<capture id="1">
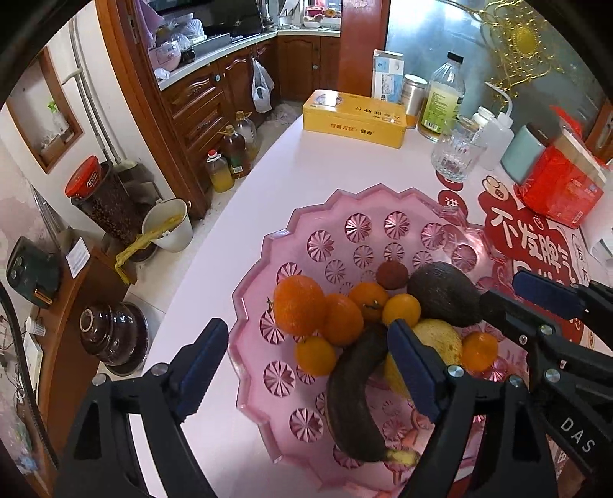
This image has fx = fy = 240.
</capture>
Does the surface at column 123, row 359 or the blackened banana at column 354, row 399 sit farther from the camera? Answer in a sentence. The surface at column 123, row 359 is more distant.
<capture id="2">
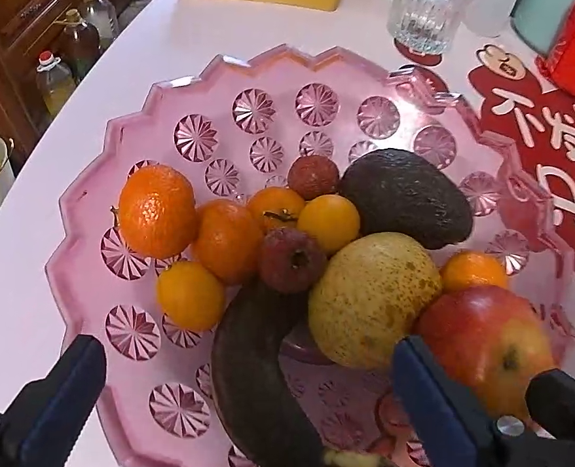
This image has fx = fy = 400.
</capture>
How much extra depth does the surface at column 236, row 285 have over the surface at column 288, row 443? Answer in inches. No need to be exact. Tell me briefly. 2 in, approximately.
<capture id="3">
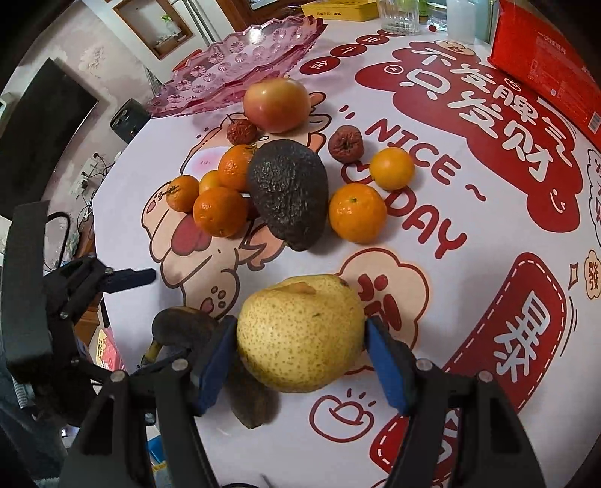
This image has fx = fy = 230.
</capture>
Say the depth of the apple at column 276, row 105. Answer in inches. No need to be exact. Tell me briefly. Around 7 in.
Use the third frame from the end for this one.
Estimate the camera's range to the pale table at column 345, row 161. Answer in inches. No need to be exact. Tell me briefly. Close to 13 in.
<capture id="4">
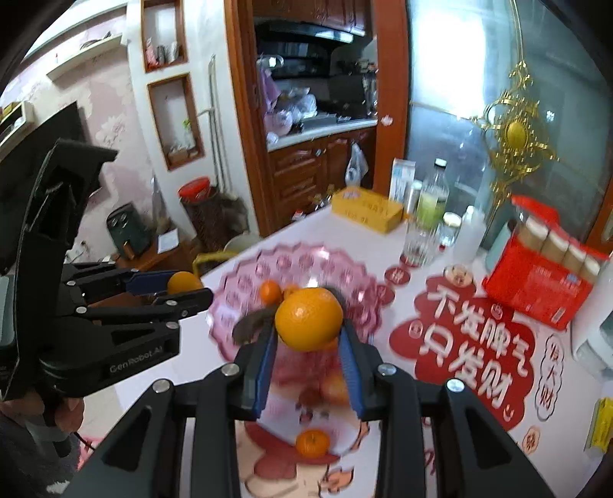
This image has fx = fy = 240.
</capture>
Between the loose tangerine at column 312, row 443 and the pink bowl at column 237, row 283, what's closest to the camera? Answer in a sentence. I'd say the loose tangerine.
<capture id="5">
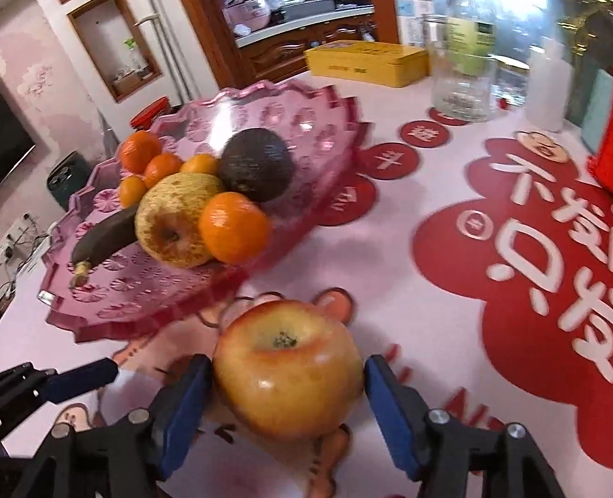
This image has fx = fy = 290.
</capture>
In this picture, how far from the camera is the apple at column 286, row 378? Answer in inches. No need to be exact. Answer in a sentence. The apple at column 286, row 378 sits about 4 in away.
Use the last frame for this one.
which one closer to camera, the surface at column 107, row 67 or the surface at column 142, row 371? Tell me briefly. The surface at column 142, row 371.
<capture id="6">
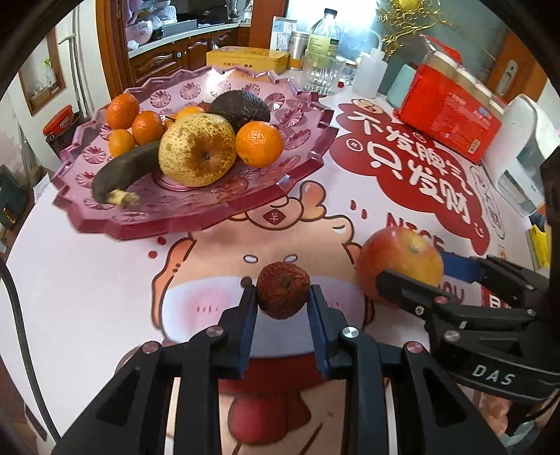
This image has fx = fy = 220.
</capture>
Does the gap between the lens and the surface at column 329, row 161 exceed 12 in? no
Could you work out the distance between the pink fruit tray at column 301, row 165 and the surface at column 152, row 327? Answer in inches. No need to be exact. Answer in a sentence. The distance is about 6 in.
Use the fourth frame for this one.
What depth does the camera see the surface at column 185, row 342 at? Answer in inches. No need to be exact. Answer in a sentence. It's roughly 15 in from the lens.
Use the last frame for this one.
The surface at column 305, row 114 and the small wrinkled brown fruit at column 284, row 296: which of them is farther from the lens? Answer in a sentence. The farther one is the surface at column 305, row 114.
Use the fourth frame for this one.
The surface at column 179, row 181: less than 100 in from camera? yes
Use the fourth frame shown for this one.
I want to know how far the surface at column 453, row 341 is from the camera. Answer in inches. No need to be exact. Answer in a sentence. That's 14 in.
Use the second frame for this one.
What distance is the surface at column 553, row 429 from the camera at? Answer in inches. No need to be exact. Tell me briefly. Approximately 3 in.
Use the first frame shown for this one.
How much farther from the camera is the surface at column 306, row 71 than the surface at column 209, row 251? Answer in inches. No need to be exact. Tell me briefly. by 46 in
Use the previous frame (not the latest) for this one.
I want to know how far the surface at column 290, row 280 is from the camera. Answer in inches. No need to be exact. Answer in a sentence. I'd estimate 7 in.
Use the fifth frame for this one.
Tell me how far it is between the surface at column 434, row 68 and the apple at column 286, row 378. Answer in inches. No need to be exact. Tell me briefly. 14 in or so.
